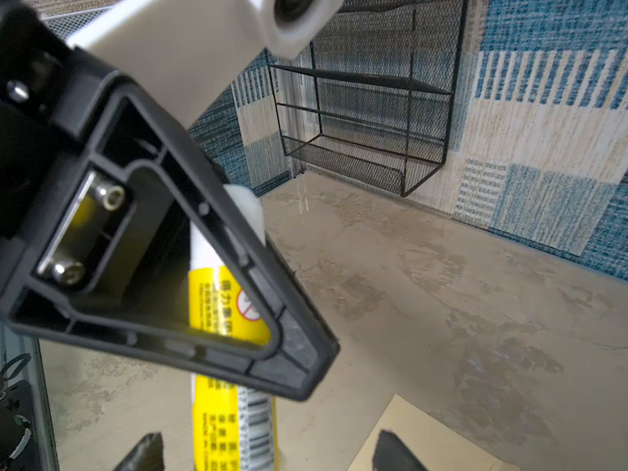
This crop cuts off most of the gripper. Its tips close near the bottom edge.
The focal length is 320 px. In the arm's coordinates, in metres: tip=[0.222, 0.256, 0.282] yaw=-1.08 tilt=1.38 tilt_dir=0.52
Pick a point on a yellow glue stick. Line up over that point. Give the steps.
Yellow glue stick: at (236, 436)
Where the gripper would land: (266, 455)
Offset right in the picture ≈ -0.005 m
Offset up in the picture ≈ -0.003 m
Picture right, in the arm's axes = (cos(yaw), sin(yaw)) = (cos(-1.08), sin(-1.08)) = (0.471, -0.882)
Picture up, in the arm's axes = (-sin(yaw), cos(yaw)) = (0.882, 0.471)
Move = offset right × picture right + offset up × picture up = -0.005 × (0.471, -0.882) + (-0.003) × (0.882, 0.471) = (-0.005, 0.003) m
New position = tip + move = (0.222, 0.256) + (-0.005, 0.003) = (0.217, 0.259) m
Distance to move = √((-0.005)² + 0.003²) = 0.006 m
Lined up already (within 0.02 m)? 0.006 < 0.02, so yes
